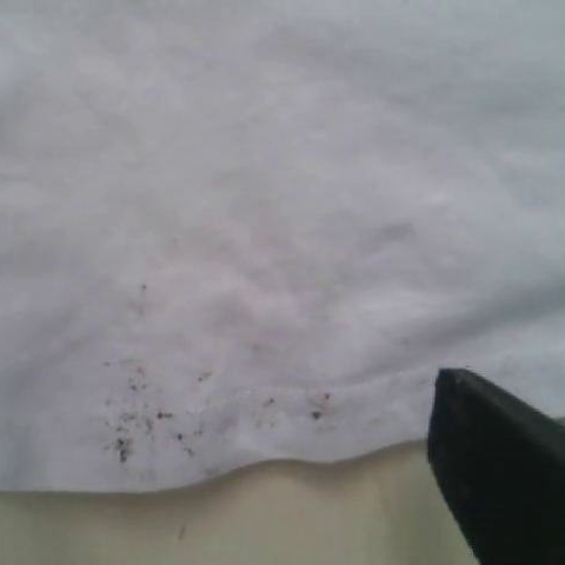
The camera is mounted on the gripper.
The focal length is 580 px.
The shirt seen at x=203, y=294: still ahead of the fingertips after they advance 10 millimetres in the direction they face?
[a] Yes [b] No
a
